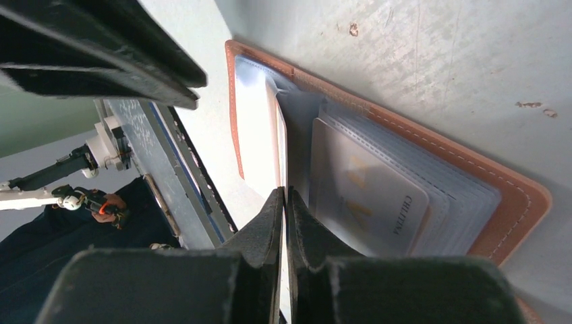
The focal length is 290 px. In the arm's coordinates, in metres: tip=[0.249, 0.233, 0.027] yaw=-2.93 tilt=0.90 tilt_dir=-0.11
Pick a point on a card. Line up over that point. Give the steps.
Card: at (280, 152)
Spot straight below the gripper: (311, 179)
Offset right in the picture ≈ -0.007 m
Offset up in the picture ≈ 0.022 m
Picture right, in the arm's axes = (cos(yaw), sin(yaw)) = (cos(-2.93), sin(-2.93)) = (-0.978, -0.210)
Picture up, in the arm's axes = (-sin(yaw), cos(yaw)) = (0.210, -0.978)
Move = offset right · picture right + offset up · picture up = -0.007 · (-0.978, -0.210) + 0.022 · (0.210, -0.978) = (0.011, -0.020) m
Target = tip + move = (0.249, 0.233) + (0.011, -0.020) = (0.260, 0.213) m
Distance to move = √(0.011² + (-0.020)²) = 0.023 m
Lined up before the move (within 0.02 m)? 0.023 ≥ 0.02, so no
